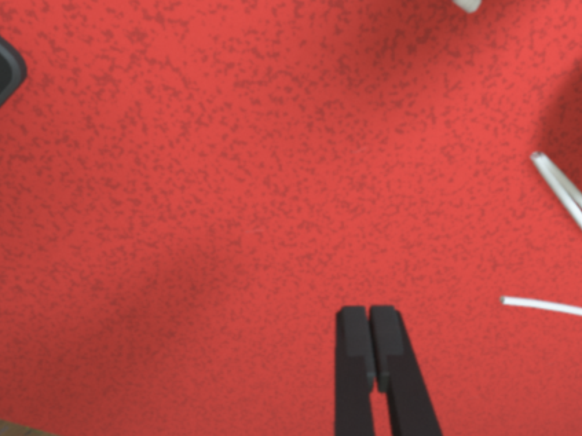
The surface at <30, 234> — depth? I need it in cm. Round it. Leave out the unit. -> 22
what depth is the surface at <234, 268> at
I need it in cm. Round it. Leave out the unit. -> 24
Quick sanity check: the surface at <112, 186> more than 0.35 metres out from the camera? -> Nope
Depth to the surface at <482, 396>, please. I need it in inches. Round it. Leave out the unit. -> 14
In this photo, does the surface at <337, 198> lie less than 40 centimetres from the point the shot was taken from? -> Yep
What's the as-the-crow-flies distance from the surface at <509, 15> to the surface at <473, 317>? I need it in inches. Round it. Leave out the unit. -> 8
